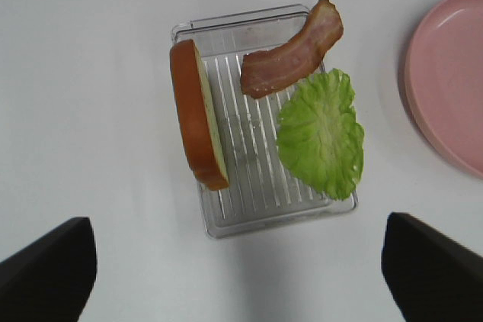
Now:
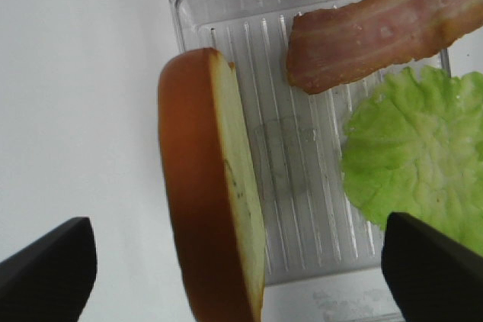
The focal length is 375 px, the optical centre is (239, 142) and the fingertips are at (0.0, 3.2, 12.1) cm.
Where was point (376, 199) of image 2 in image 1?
[299, 162]
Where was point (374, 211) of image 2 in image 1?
[298, 170]
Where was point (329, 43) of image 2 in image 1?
[265, 69]
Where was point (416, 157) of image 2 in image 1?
[317, 130]
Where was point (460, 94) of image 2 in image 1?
[330, 83]
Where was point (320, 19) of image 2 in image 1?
[259, 56]
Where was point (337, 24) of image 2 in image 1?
[269, 58]
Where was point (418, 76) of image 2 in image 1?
[312, 80]
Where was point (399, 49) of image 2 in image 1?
[303, 69]
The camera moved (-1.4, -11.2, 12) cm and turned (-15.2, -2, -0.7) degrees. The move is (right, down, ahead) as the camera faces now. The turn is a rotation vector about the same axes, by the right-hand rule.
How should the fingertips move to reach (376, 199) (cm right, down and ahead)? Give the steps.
Same point in image 1: (299, 162)
Lens distortion: small
Without the rotation = (299, 162) rotated by (15.2, 2, 0.7) degrees = (314, 62)
Parallax in y = 62 - 199 = -137 px
Pixels from centre = 62 - 142 = -80 px
Depth = (focal length * move down - pixels from centre * move ahead) / parallax = (375 * (-11.2) - (-80) * 12) / (-137) = (-4200 - (-960)) / (-137) = -3240 / (-137) = 23.6 cm
Right of the camera = (x - centre x) * depth / focal length = (376 - 239) * 23.6 / 375 = 8.6 cm
Down from the camera = (y - centre y) * depth / focal length = (199 - 142) * 23.6 / 375 = 3.6 cm
From the fingertips = (right, down, depth) - fingertips = (8.6, 3.6, 23.6) - (0.0, 3.2, 12.1) = (8.6, 0.4, 11.5) cm
Between the fingers? no
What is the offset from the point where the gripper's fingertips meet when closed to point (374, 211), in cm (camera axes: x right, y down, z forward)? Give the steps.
Same point in image 1: (298, 170)
Lens distortion: small
Without the rotation = (298, 170) rotated by (15.2, 2, 0.7) degrees = (313, 70)
Parallax in y = 70 - 211 = -141 px
Pixels from centre = 70 - 142 = -72 px
Depth = (focal length * move down - pixels from centre * move ahead) / parallax = (375 * (-11.2) - (-72) * 12) / (-141) = (-4200 - (-864)) / (-141) = -3336 / (-141) = 23.7 cm
Right of the camera = (x - centre x) * depth / focal length = (374 - 239) * 23.7 / 375 = 8.5 cm
Down from the camera = (y - centre y) * depth / focal length = (211 - 142) * 23.7 / 375 = 4.4 cm
From the fingertips = (right, down, depth) - fingertips = (8.5, 4.4, 23.7) - (0.0, 3.2, 12.1) = (8.5, 1.2, 11.6) cm
Between the fingers? no
